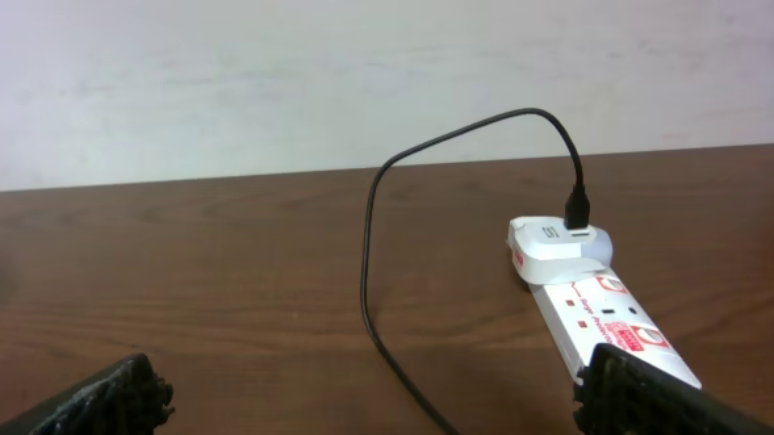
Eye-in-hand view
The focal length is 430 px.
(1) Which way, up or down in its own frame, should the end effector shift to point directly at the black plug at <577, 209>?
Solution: The gripper should go down.
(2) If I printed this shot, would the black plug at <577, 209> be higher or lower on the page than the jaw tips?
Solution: The black plug at <577, 209> is higher in the shot.
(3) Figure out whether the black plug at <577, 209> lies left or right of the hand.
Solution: Right, as far as I can tell.
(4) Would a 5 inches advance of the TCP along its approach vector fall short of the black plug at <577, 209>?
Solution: Yes.
